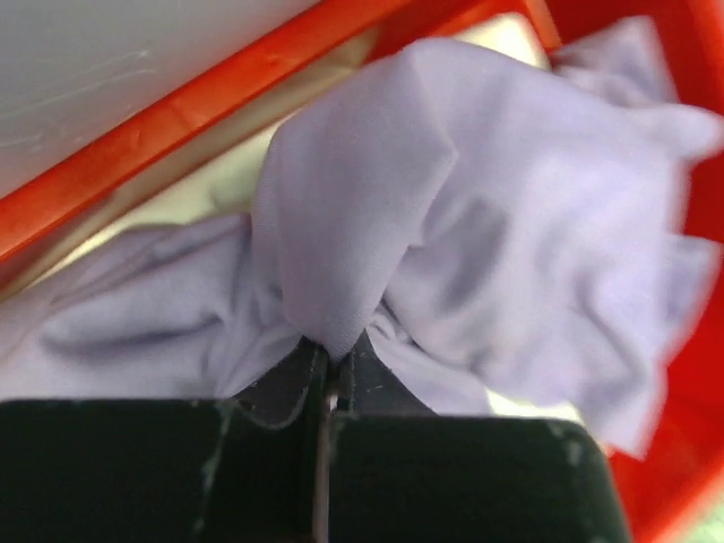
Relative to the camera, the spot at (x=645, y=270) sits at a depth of 18.4 cm.
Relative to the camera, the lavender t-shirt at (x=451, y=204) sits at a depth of 15.3 cm.
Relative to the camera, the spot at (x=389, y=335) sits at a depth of 17.5 cm.
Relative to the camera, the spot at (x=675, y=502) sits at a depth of 22.7 cm.
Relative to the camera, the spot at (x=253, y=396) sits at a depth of 8.1 cm.
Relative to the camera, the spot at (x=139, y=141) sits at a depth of 12.9 cm.
